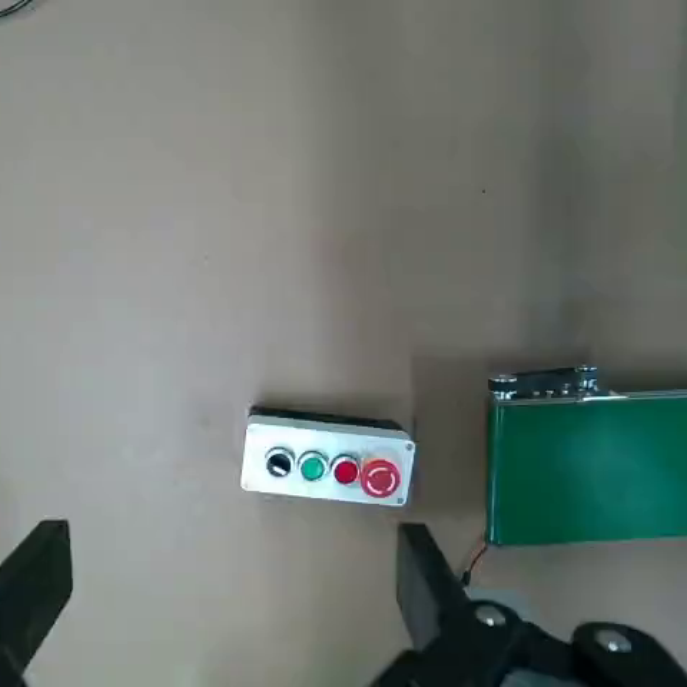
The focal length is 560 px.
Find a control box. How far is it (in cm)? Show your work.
Position in the image: (301, 454)
Edges: (245, 448), (413, 466)
Size in pixels = √((413 - 245)² + (466 - 448)²) = 169 px
Real size ≈ 17.0 cm
Depth = focal length · real size / size in pixels = 560 · 17.0 / 169 = 56.3 cm
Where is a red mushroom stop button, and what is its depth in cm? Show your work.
Position in the image: (381, 478)
Edges: (361, 478), (400, 478)
Size in pixels = 400 - 361 = 39 px
Real size ≈ 3.8 cm
Depth = focal length · real size / size in pixels = 560 · 3.8 / 39 = 54.6 cm
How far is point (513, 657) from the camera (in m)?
0.09
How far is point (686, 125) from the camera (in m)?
0.57
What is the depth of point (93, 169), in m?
0.57
